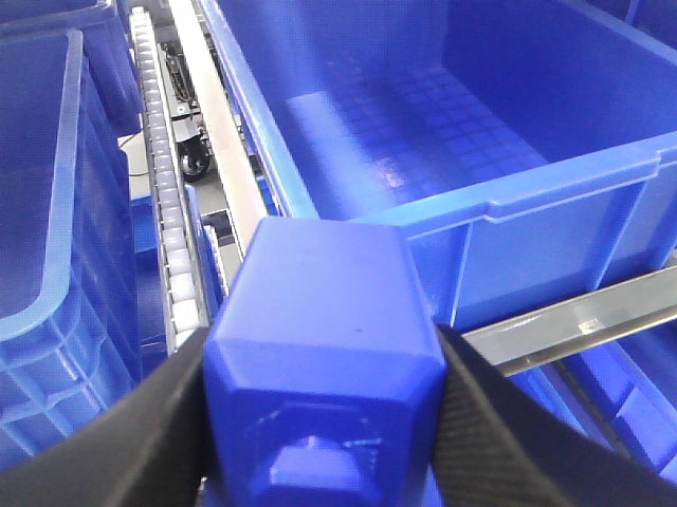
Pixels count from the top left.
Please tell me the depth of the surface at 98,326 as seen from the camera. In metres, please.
Looks like 0.357 metres.
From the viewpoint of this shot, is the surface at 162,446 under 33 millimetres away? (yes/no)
no
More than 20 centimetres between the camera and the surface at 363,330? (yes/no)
no
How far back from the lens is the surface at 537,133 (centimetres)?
Close to 60.5 centimetres.
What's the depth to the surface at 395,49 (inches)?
The depth is 29.4 inches.
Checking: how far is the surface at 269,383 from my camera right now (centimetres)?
That's 7.9 centimetres.
